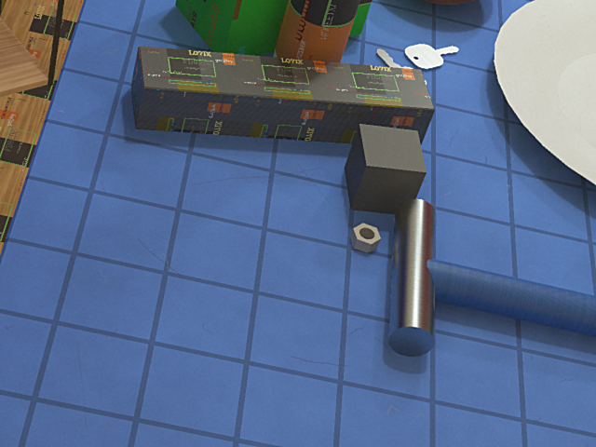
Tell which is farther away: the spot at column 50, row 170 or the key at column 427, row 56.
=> key at column 427, row 56
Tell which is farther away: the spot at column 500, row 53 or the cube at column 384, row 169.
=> spot at column 500, row 53
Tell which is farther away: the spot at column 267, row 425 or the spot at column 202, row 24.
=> spot at column 202, row 24
